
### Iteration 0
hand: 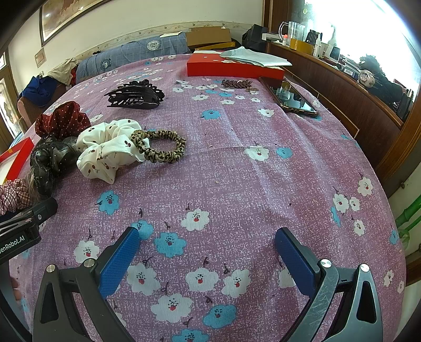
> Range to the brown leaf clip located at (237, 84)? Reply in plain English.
Estimated at 269 mm.
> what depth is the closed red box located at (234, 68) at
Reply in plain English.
The depth is 302 mm.
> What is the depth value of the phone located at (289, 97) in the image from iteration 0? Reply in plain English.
About 245 mm.

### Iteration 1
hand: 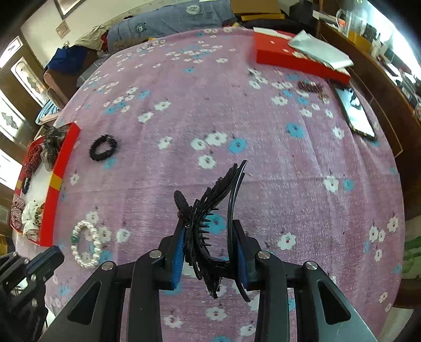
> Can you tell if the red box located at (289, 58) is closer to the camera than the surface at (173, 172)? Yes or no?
No.
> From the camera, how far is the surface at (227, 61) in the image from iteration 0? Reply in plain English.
Roughly 298 mm.
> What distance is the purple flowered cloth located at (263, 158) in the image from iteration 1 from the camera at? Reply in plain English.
That's 184 mm.
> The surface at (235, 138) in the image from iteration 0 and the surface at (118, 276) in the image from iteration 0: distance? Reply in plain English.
About 168 mm.
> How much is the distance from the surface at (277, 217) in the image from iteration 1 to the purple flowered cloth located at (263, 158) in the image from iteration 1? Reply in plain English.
I'd say 71 mm.
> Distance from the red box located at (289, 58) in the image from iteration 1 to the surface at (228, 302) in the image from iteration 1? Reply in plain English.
422 mm
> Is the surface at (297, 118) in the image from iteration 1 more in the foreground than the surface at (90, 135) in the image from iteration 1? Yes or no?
Yes.
